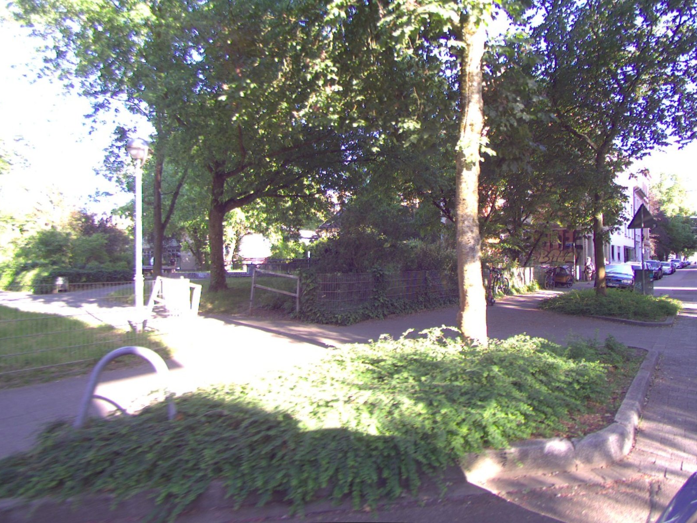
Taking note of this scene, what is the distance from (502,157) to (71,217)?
42.0m

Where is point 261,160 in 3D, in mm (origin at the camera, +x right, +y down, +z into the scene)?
(-2780, -3134, 13965)

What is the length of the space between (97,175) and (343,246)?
10.5 meters

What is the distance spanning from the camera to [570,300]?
12.8m

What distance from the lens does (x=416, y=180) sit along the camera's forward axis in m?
13.8

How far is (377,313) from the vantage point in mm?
10967

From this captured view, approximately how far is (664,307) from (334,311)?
7.92m

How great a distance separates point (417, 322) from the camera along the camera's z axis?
1035 centimetres

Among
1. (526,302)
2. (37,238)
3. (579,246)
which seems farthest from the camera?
(579,246)

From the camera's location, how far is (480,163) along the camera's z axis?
17.1 feet

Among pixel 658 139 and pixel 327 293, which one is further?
pixel 327 293

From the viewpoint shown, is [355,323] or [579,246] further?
[579,246]

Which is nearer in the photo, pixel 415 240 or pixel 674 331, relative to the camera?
pixel 674 331

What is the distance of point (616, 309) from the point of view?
10.4 metres

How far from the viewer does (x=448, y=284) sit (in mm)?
14273

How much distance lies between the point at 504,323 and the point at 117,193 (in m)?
20.3

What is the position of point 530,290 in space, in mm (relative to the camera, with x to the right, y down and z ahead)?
(8432, 1299, 19730)

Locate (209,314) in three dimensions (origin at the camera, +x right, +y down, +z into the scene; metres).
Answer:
(-3.83, 1.40, 12.12)

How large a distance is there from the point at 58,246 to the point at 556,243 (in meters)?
32.5

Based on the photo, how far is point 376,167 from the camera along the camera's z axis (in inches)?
747

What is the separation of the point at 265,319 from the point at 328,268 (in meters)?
2.02

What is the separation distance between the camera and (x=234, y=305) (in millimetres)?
13039

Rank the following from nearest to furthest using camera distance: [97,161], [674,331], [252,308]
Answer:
1. [674,331]
2. [252,308]
3. [97,161]
